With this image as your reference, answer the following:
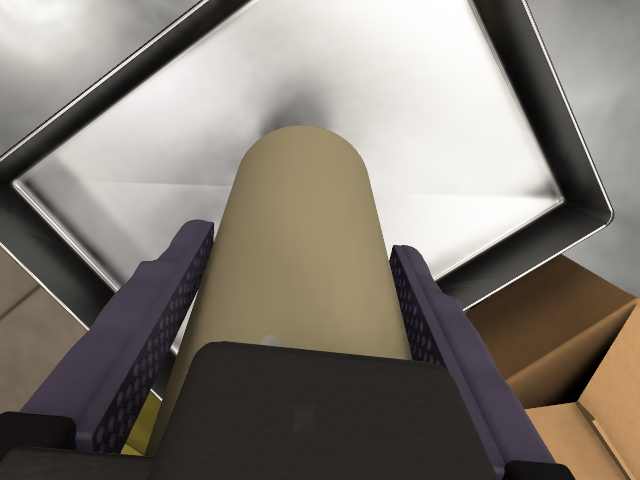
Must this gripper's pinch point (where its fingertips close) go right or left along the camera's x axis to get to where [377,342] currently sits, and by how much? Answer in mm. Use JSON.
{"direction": "right", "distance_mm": 21}

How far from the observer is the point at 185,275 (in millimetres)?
125

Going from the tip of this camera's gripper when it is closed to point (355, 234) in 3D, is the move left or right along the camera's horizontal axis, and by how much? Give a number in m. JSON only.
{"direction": "right", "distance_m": 0.019}

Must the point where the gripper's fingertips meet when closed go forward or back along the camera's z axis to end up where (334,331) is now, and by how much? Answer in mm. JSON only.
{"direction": "back", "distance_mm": 72}

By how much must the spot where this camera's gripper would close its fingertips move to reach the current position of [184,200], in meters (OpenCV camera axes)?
(-0.087, -0.032, 0.121)

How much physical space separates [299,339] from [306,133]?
0.399ft

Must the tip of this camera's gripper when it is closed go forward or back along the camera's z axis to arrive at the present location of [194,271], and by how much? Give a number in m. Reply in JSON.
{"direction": "back", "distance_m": 0.035}

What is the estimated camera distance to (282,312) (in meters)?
0.10

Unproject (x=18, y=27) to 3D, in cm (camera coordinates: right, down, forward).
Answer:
(-18.1, -12.8, 25.0)

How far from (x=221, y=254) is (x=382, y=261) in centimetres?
5.2

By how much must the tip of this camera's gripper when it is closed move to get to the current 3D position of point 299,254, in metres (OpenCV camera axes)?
(0.001, -0.001, -0.051)

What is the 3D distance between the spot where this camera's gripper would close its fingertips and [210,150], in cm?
14.4

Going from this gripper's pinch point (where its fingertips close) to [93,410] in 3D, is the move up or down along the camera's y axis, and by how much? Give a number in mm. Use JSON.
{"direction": "down", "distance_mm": 26}

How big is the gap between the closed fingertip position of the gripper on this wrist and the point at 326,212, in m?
0.04

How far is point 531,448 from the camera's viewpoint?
0.08 m

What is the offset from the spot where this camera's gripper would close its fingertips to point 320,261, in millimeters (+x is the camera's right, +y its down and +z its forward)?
(7, 1, -53)

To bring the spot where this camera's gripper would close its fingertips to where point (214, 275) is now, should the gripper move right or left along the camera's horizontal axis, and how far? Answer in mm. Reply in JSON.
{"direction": "left", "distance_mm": 24}

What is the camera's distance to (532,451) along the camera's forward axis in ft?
0.27

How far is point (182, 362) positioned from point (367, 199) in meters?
0.10

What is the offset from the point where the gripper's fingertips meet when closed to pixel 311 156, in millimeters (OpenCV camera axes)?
(4, -39, 3)
